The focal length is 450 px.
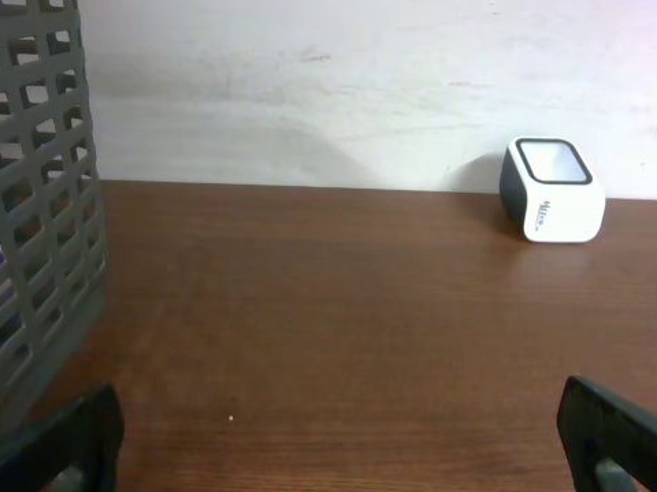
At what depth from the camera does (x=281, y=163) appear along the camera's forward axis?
625 millimetres

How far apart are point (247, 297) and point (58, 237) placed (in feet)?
0.523

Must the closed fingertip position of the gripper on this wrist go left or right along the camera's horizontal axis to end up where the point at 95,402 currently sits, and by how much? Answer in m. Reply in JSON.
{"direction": "left", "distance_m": 0.047}

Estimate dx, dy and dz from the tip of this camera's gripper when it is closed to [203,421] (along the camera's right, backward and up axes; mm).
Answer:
(-85, -199, -82)

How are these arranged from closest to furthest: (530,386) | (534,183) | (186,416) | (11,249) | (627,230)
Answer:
1. (11,249)
2. (186,416)
3. (530,386)
4. (534,183)
5. (627,230)

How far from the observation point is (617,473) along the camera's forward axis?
0.076m

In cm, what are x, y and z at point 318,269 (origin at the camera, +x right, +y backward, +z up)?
(-1.0, -45.1, -2.4)

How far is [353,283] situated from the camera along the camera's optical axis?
43.2 centimetres

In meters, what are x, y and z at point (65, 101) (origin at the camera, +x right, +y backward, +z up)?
(-0.165, -0.283, 0.091)

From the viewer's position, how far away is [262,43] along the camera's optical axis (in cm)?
54.5

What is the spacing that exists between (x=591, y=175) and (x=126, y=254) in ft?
1.720

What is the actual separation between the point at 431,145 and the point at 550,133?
0.158 meters

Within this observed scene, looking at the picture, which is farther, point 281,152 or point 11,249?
point 281,152

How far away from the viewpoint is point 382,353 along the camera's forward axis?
0.351 m

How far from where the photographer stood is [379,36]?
53.4 centimetres

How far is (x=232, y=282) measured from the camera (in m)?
0.431

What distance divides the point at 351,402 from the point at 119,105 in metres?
0.504

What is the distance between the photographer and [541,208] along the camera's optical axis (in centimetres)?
48.6

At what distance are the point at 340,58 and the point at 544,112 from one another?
27.4cm

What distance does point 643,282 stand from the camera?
44.0cm

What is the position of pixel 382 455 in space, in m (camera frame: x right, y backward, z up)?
(0.034, -0.273, -0.130)

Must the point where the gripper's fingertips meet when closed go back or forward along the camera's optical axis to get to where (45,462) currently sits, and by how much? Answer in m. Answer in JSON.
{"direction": "back", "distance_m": 0.023}

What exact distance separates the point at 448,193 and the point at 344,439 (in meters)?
0.428

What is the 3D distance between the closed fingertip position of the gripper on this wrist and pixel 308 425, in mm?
215

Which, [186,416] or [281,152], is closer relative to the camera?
[186,416]

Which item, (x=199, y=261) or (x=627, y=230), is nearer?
(x=199, y=261)

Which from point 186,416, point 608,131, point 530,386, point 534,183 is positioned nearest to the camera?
point 186,416
